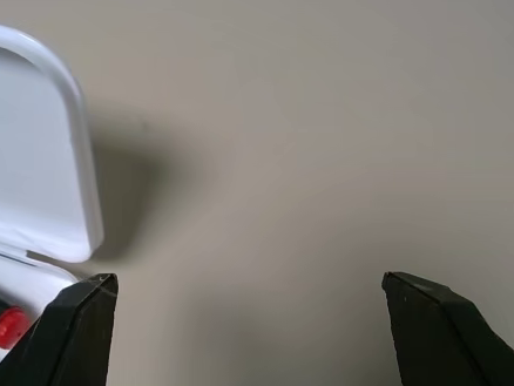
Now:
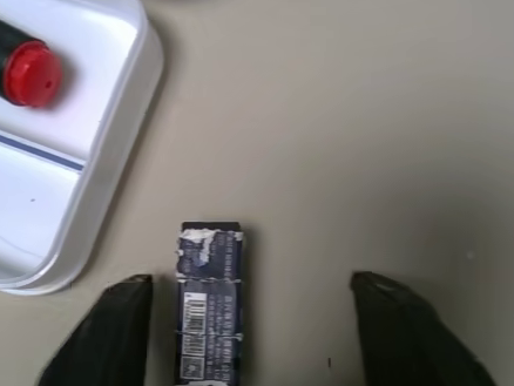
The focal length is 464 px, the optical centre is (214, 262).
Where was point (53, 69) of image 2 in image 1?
[23, 324]
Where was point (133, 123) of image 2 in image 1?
hidden
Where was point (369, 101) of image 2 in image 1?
[237, 334]
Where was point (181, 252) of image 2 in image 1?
out of view
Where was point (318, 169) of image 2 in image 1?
[205, 383]
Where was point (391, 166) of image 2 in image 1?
[253, 379]
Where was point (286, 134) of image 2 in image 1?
[183, 358]
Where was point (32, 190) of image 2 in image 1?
out of view
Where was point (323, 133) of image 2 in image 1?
[208, 357]
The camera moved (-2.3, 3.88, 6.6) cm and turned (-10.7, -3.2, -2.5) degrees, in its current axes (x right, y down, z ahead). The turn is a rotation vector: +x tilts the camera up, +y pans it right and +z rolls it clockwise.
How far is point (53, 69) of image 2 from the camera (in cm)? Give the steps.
Match in image 1: (23, 324)
Lens distortion: small
With the camera's turn undone = (23, 324) rotated by (10.7, 3.2, 2.5) degrees = (53, 229)
Parallax in y = 229 - 69 = 160 px
Pixels from centre = 229 - 262 = -33 px
Depth = (focal length × move down - pixels from centre × move ahead) / parallax = (464 × 3.88 - (-33) × 6.6) / 160 = (1800.32 - (-217.8)) / 160 = 2018.12 / 160 = 12.6 cm
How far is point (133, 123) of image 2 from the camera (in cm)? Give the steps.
Match in image 1: hidden, so can't triangulate
Estimated depth ≈ 12.6 cm
